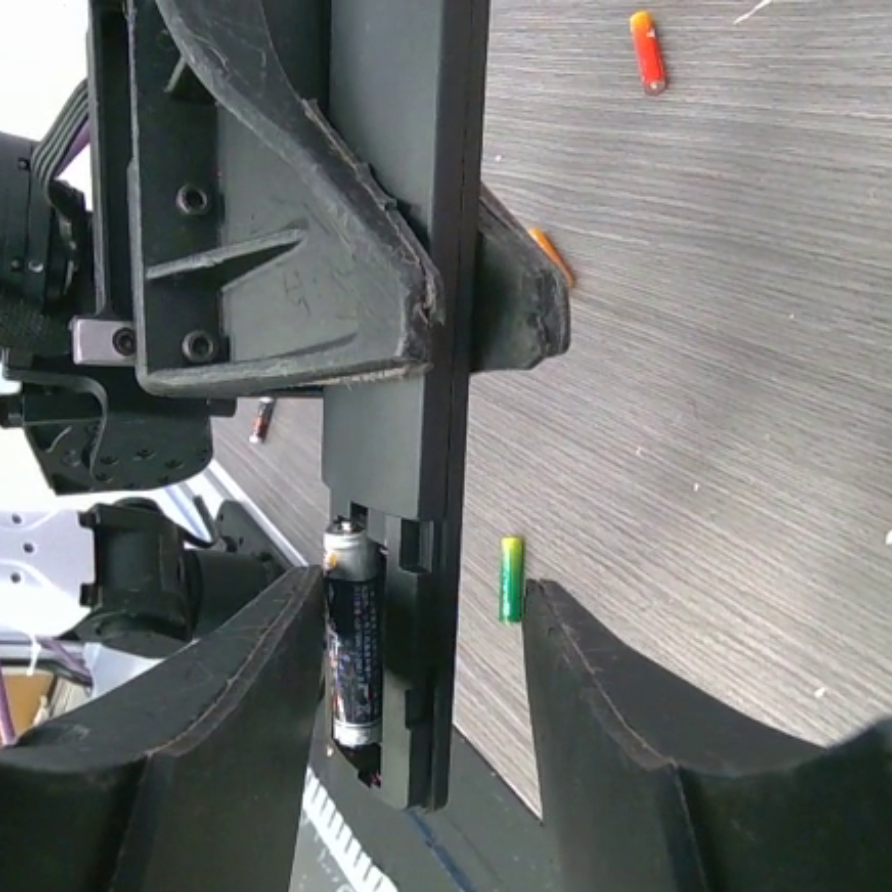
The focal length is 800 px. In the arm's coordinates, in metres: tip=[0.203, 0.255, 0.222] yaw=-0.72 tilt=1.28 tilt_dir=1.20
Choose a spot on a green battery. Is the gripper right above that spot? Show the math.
Green battery: pixel (512, 547)
Where the gripper would land: (421, 586)
Offset right in the picture ~ -0.160 m, ignoring height (the point only appears right of the landing spot because of the viewpoint)
Offset up in the picture ~ 0.053 m
Picture right, in the arm's axes = (cos(yaw), sin(yaw)) = (cos(-0.72), sin(-0.72)) = (0.752, -0.659)
Picture up, in the arm's axes = (-sin(yaw), cos(yaw)) = (0.659, 0.752)
Move = offset right * picture right + offset up * picture up = -0.160 * (0.752, -0.659) + 0.053 * (0.659, 0.752) = (-0.085, 0.145) m
New position = tip + move = (0.203, 0.255) + (-0.085, 0.145) = (0.118, 0.400) m
Distance to move = sqrt((-0.085)**2 + 0.145**2) = 0.168 m
Lined up (within 0.02 m)? 0.168 >= 0.02, so no
